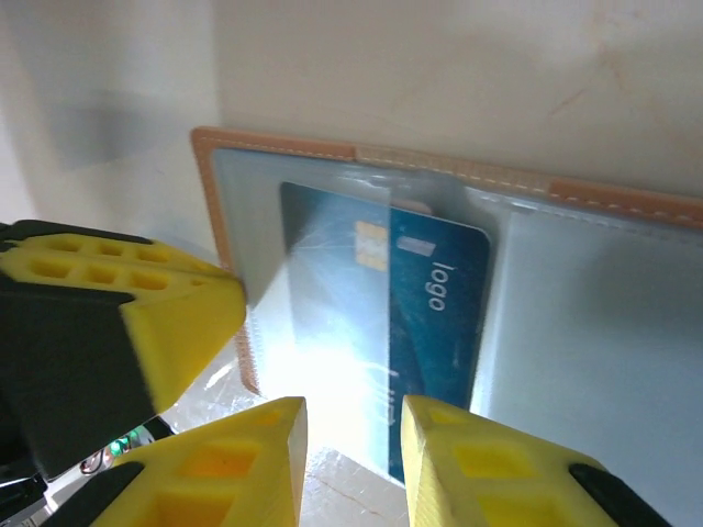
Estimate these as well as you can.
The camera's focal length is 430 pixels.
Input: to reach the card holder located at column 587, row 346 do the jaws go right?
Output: yep
